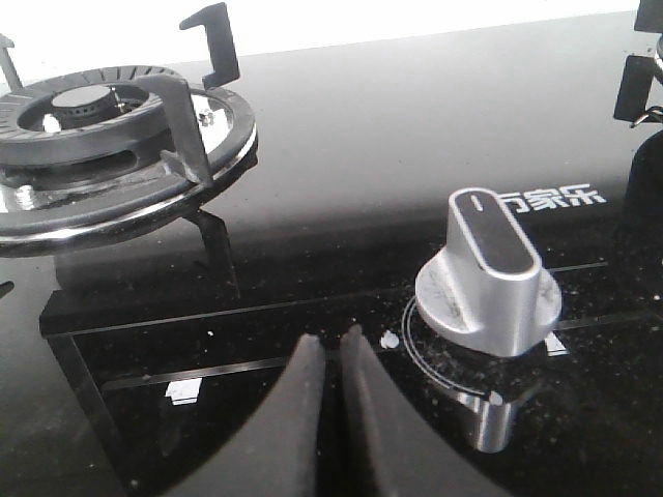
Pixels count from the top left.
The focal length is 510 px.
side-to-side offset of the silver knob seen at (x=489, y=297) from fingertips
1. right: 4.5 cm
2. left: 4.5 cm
1. right: 4.5 cm
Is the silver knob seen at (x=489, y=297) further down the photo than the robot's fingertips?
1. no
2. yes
1. no
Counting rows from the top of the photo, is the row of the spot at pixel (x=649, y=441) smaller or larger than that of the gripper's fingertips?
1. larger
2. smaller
1. larger
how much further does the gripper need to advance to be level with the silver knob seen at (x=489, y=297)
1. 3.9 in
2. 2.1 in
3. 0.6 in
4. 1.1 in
4. 1.1 in
